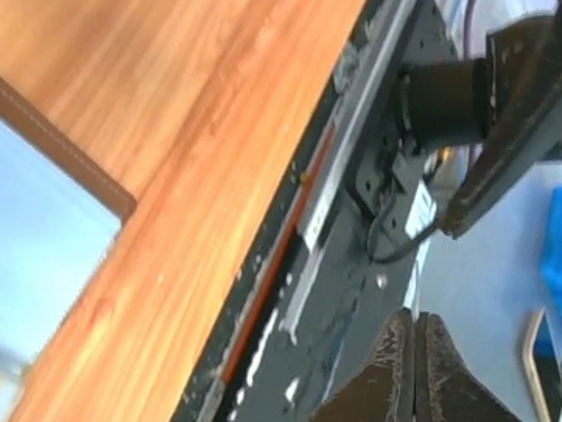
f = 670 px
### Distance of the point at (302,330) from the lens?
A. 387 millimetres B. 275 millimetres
A

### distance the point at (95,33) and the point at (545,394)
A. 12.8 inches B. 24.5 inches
B

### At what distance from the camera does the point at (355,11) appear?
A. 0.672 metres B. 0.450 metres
B

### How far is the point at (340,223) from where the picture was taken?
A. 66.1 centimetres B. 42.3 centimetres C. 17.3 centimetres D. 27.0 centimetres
B

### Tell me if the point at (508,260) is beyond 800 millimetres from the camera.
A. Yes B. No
B

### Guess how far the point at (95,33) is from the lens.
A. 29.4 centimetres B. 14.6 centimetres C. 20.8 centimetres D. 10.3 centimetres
A

